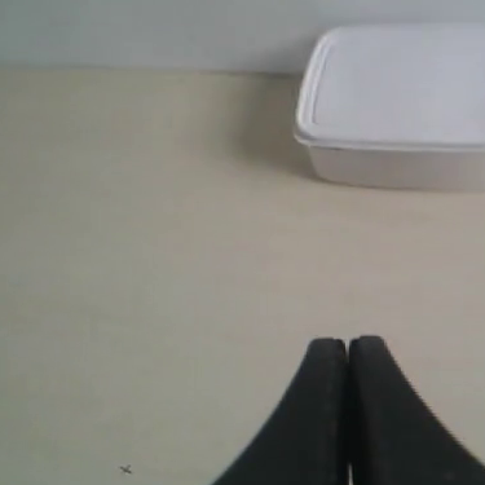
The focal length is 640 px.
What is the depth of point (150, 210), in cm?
57.5
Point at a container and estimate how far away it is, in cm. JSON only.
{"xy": [419, 97], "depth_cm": 50.8}
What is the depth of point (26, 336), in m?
0.516
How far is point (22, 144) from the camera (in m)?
0.650
